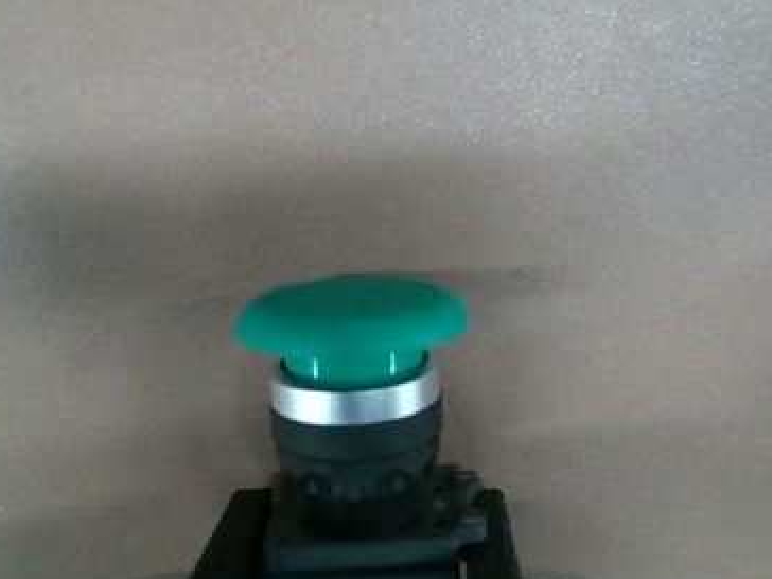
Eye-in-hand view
Taking its longest dimension, the small green-capped push button at pixel (342,331) measures about 3.6 centimeters.
The camera's distance to the small green-capped push button at pixel (342,331) comes out to 12.9 centimeters.
